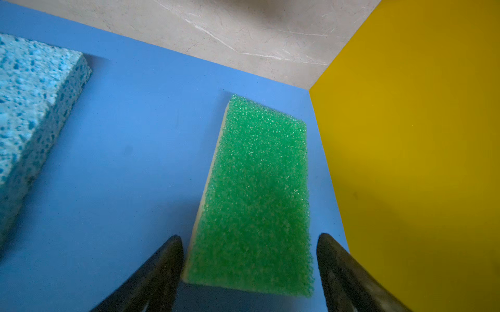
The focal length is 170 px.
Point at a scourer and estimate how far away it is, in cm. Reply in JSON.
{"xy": [249, 252], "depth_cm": 9.9}
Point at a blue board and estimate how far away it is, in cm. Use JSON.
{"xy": [115, 195], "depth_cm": 9.9}
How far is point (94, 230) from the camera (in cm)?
9.0
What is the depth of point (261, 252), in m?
0.10
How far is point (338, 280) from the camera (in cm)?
7.4
